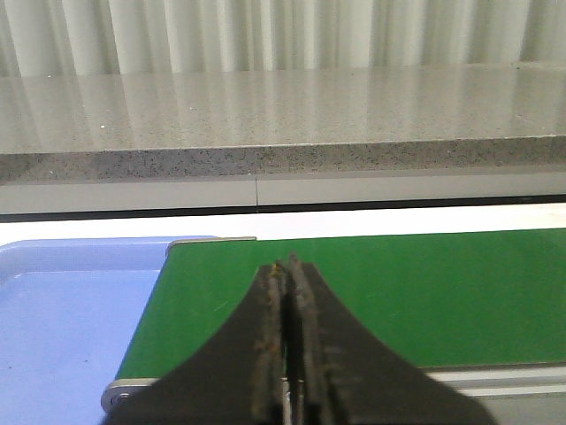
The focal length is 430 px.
Is the distance from the camera to the point at 463,359 greater than the distance to the point at 454,174?

No.

how far the point at 453,235 from the blue tray at 63,311

0.345 m.

Measure how far the point at 317,140 and the point at 118,207 are from each other.

0.263 m.

The point at 317,140 and the blue tray at 63,311: which is further from the camera?

The point at 317,140.

Where along the depth axis is the point at 460,171, counting from the camera?

0.540 m.

